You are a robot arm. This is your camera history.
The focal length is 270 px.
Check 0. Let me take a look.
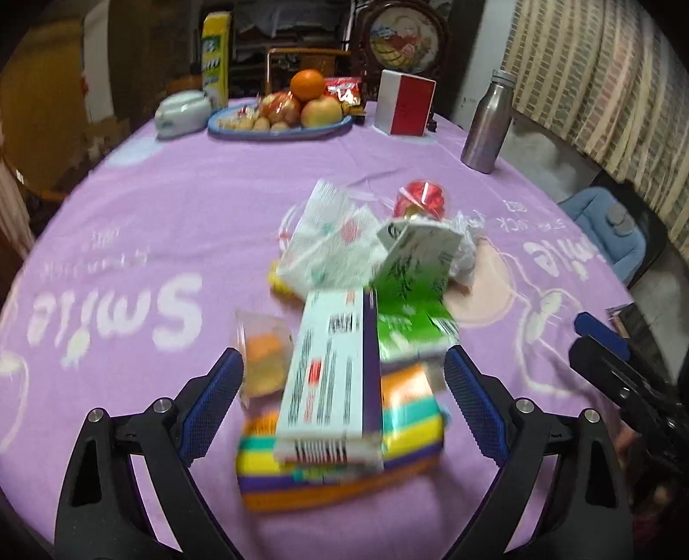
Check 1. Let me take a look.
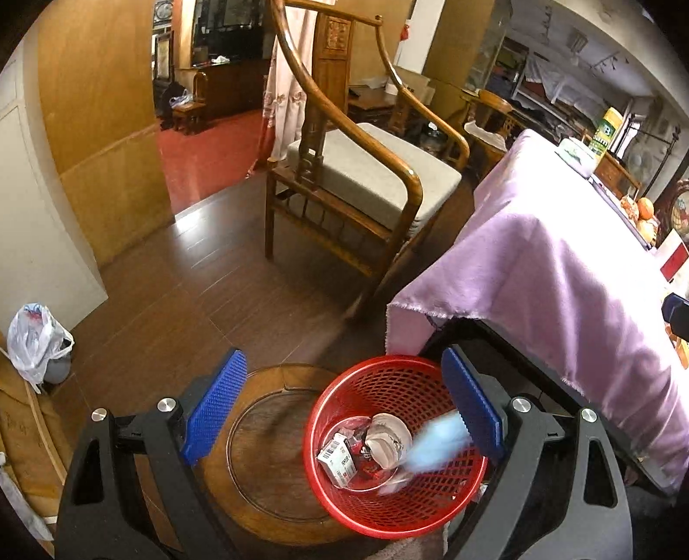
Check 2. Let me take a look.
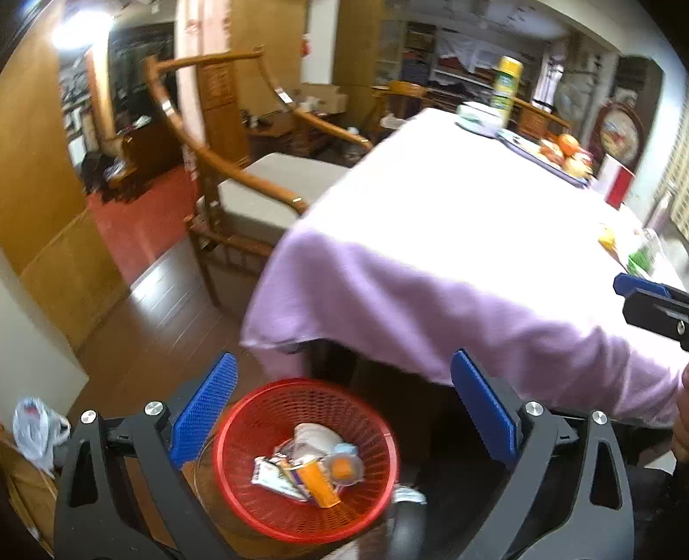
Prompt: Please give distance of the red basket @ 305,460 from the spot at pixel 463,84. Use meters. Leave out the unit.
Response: 4.443

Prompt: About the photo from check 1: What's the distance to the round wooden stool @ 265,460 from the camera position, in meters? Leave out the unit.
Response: 0.324

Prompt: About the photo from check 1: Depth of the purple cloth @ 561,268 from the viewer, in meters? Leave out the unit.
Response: 0.155

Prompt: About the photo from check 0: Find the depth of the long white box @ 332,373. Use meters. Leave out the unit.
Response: 0.112

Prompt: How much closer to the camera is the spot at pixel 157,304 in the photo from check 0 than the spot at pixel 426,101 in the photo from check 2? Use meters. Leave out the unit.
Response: 1.719

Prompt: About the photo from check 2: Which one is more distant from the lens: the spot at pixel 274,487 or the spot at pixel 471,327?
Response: spot at pixel 274,487

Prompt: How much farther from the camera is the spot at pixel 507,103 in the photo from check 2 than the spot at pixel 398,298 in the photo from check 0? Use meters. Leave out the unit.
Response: 0.386

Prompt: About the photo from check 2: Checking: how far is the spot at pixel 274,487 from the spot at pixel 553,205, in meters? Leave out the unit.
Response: 0.617

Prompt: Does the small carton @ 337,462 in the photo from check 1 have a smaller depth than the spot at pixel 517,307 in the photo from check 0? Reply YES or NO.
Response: NO.

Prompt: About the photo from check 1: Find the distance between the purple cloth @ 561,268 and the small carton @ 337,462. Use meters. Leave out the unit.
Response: 0.315

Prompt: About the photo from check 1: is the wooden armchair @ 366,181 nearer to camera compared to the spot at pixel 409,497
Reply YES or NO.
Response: NO.

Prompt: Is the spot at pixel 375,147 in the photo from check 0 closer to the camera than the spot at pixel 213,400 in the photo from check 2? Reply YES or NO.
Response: NO.

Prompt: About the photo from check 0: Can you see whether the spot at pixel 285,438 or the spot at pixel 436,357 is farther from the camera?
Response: spot at pixel 436,357

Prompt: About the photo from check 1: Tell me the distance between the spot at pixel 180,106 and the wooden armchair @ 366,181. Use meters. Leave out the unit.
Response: 2.778

